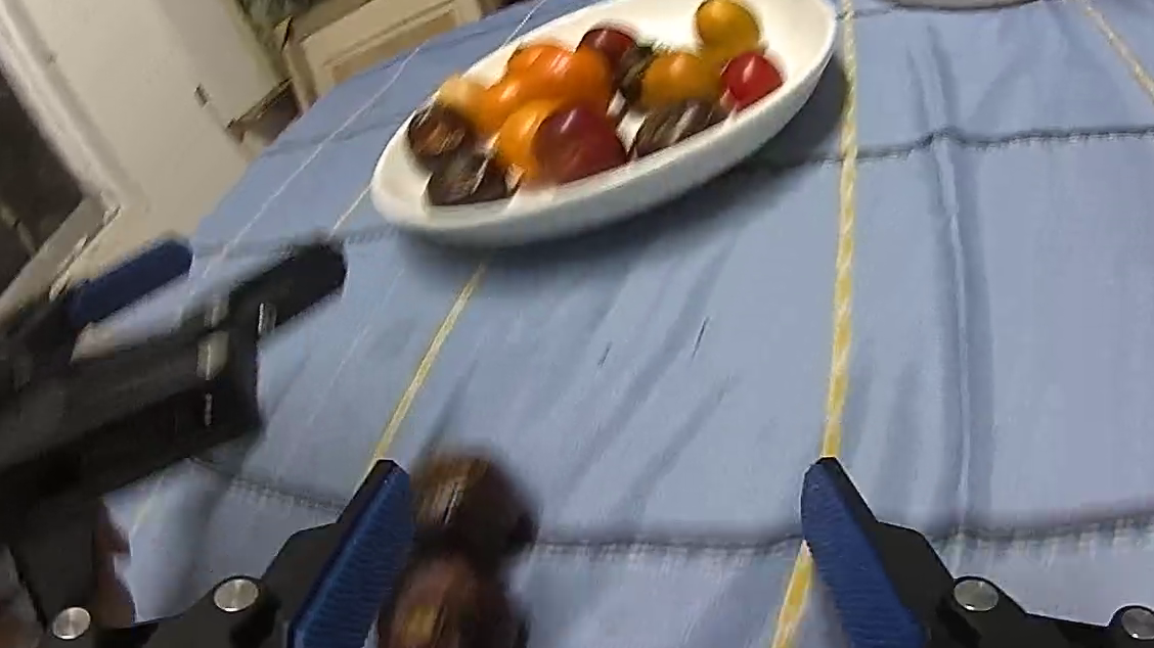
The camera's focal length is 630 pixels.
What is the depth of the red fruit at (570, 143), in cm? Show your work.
Actual size ≈ 3.6 cm
Edge pixels: (534, 156), (615, 129)
Size in pixels = √((615 - 534)² + (156 - 129)²) = 85 px
Distance = focal length × actual size / size in pixels = 630 × 3.6 / 85 = 26.7 cm
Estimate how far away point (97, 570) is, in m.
0.13
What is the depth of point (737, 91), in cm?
25.8
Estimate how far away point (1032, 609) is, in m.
0.10
